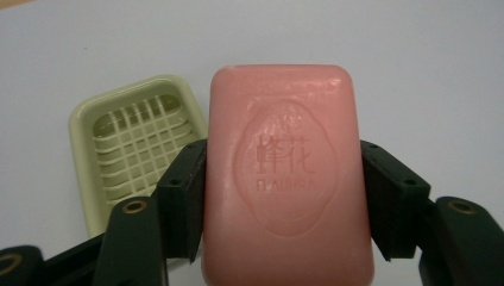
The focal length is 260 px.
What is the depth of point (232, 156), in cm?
8.1
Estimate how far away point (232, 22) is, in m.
0.262
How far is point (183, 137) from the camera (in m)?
0.187
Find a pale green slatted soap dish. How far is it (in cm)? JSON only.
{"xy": [136, 123], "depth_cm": 19.2}
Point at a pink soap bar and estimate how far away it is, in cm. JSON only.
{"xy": [285, 227], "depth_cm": 7.5}
